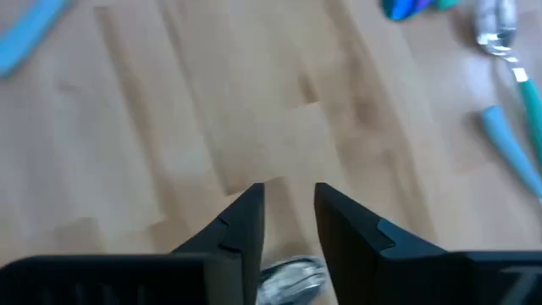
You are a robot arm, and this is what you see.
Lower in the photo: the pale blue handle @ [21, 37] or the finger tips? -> In the photo, the finger tips appear lower than the pale blue handle @ [21, 37].
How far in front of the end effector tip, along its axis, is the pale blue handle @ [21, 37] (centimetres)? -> About 9.4 centimetres, forward only.
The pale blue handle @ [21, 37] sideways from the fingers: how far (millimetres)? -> Close to 170 millimetres to the left.
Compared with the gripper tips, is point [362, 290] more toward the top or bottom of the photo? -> Point [362, 290] is nearer the bottom of the photo than the gripper tips.
